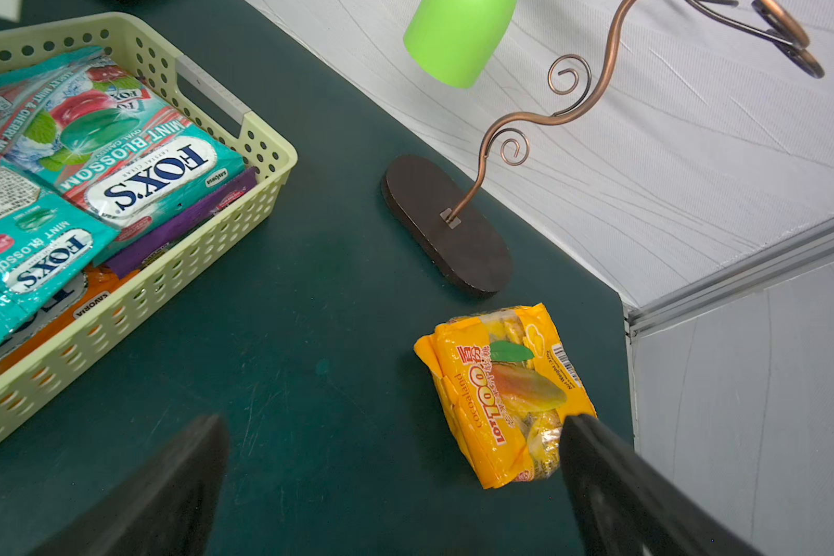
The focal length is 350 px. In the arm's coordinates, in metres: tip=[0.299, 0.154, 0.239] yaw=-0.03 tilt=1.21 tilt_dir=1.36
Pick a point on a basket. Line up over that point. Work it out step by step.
Basket: at (104, 29)
Where the gripper would land: (254, 506)
Gap right in the picture ≈ -0.225 m
Gap up in the picture ≈ 0.308 m
Picture right, in the arm's axes = (cos(yaw), sin(yaw)) = (cos(-0.03), sin(-0.03)) = (1.000, -0.030)
Picture up, in the arm's axes = (-sin(yaw), cos(yaw)) = (0.030, 1.000)
Move = gap right * picture right + gap up * picture up = -0.225 * (1.000, -0.030) + 0.308 * (0.030, 1.000) = (-0.216, 0.315) m
Goal = tip + move = (0.299, 0.154) + (-0.216, 0.315) = (0.083, 0.469) m
Length of the move = sqrt((-0.216)^2 + 0.315^2) = 0.382 m
Lined up before moving (within 0.02 m)? 0.382 >= 0.02, so no
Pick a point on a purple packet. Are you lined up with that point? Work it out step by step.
Purple packet: at (156, 242)
Where the gripper would land: (254, 506)
Gap right in the picture ≈ -0.122 m
Gap up in the picture ≈ 0.153 m
Picture right, in the arm's axes = (cos(yaw), sin(yaw)) = (cos(-0.03), sin(-0.03)) = (1.000, -0.030)
Picture up, in the arm's axes = (-sin(yaw), cos(yaw)) = (0.030, 1.000)
Move = gap right * picture right + gap up * picture up = -0.122 * (1.000, -0.030) + 0.153 * (0.030, 1.000) = (-0.117, 0.157) m
Goal = tip + move = (0.299, 0.154) + (-0.117, 0.157) = (0.182, 0.311) m
Length of the move = sqrt((-0.117)^2 + 0.157^2) = 0.196 m
Lined up (within 0.02 m)? 0.196 >= 0.02, so no
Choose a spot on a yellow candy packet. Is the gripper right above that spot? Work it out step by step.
Yellow candy packet: at (510, 390)
Where the gripper would land: (254, 506)
Gap right in the picture ≈ 0.215 m
Gap up in the picture ≈ 0.093 m
Picture right, in the arm's axes = (cos(yaw), sin(yaw)) = (cos(-0.03), sin(-0.03)) = (1.000, -0.030)
Picture up, in the arm's axes = (-sin(yaw), cos(yaw)) = (0.030, 1.000)
Move = gap right * picture right + gap up * picture up = 0.215 * (1.000, -0.030) + 0.093 * (0.030, 1.000) = (0.218, 0.087) m
Goal = tip + move = (0.299, 0.154) + (0.218, 0.087) = (0.517, 0.241) m
Length of the move = sqrt(0.218^2 + 0.087^2) = 0.235 m
Lined up (within 0.02 m)? 0.235 >= 0.02, so no
